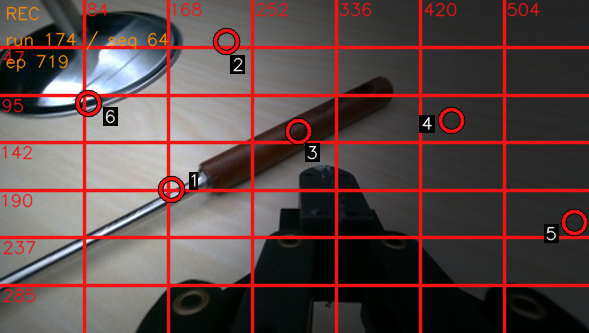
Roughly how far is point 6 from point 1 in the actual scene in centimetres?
10.5cm
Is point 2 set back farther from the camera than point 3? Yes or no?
Yes
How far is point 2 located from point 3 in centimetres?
13.5cm
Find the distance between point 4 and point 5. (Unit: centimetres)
7.9cm
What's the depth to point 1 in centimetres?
16.3cm
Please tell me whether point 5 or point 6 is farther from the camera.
Point 6
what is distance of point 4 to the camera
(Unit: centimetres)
18.8cm
